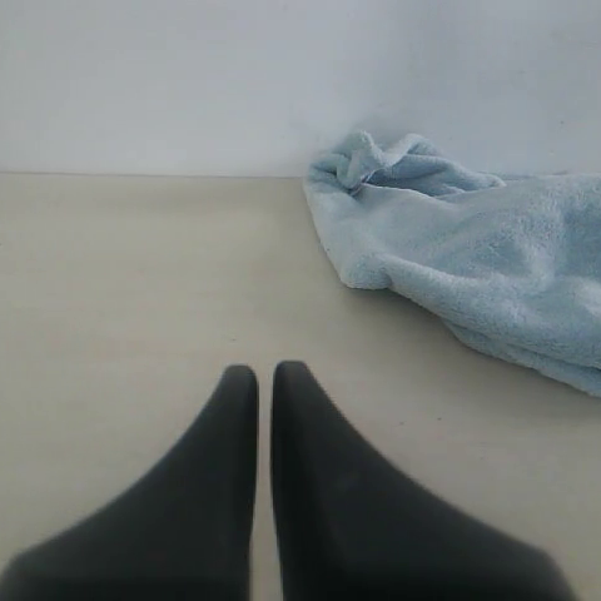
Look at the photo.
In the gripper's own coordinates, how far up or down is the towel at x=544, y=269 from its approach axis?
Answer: 8.2 centimeters down
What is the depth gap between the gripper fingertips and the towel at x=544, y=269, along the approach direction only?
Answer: 31.6 centimeters
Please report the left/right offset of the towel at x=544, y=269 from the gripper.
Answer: 19.8 centimeters right
